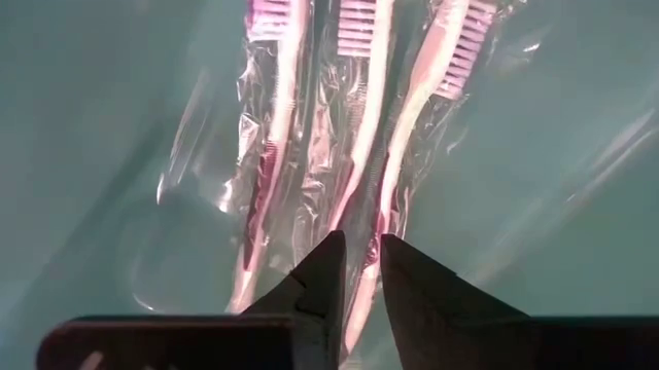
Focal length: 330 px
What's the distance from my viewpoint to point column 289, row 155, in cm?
12.7 cm
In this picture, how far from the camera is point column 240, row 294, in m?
0.158 m
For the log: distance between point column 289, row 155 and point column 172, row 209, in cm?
5.8 cm
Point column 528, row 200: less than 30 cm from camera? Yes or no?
Yes
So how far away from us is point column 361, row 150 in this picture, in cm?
12.4 cm
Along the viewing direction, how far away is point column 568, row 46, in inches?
4.3 in
